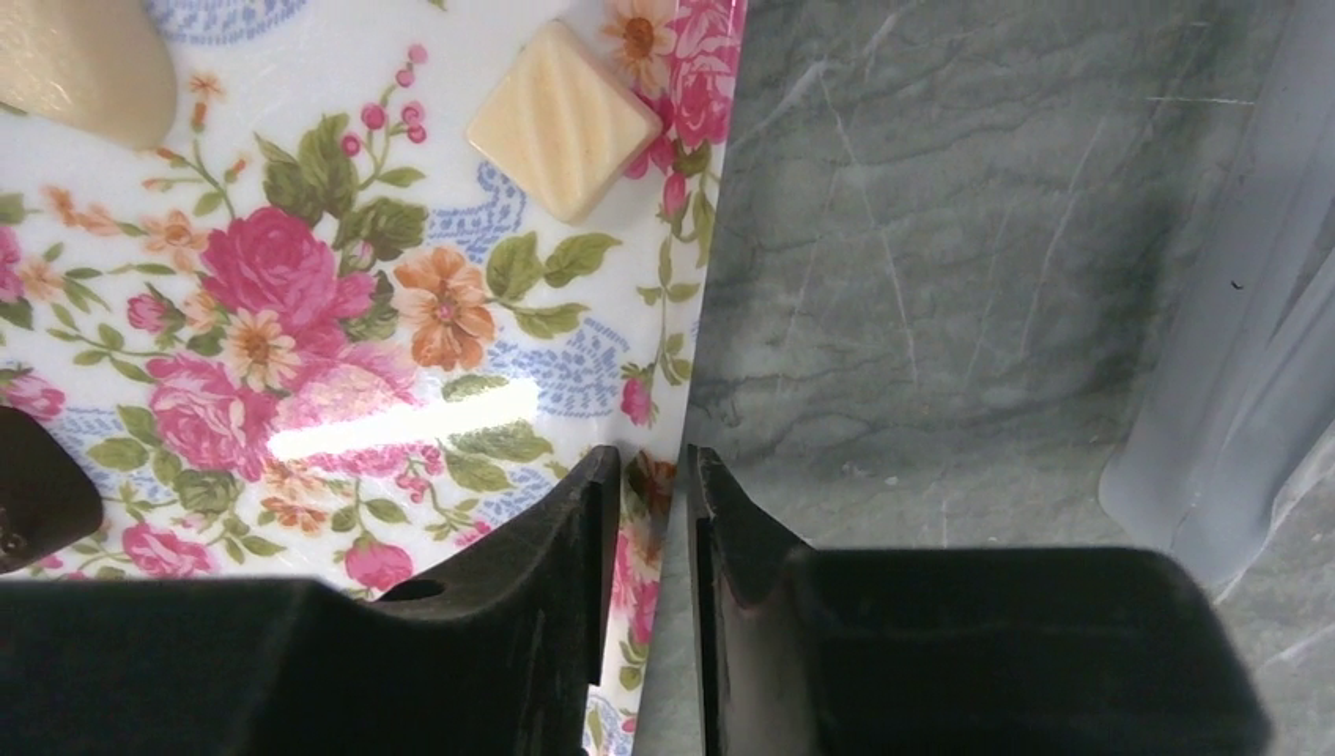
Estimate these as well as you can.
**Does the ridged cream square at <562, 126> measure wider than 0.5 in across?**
Yes.

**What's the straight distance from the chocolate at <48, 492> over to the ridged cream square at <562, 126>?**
5.4 in

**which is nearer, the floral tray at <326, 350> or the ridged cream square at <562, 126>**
The ridged cream square, I think.

